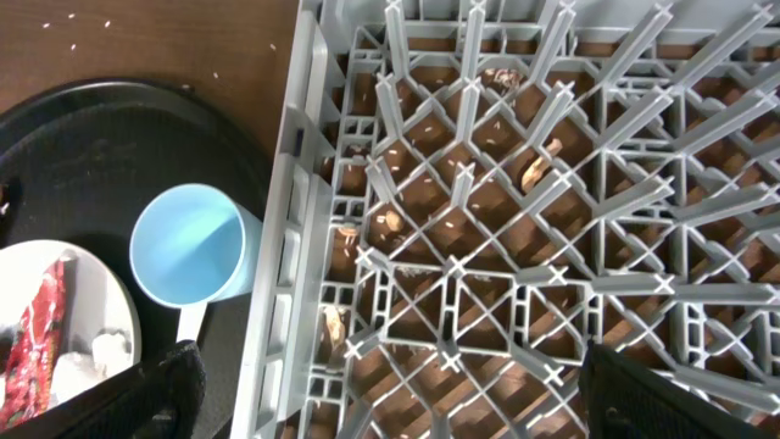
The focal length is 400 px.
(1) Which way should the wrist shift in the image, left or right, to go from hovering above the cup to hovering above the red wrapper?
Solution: left
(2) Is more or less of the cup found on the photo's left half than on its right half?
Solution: more
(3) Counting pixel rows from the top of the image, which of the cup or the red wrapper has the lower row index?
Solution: the cup
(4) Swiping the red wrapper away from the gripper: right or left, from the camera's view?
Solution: left
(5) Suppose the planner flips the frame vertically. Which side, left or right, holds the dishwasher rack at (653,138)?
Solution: right
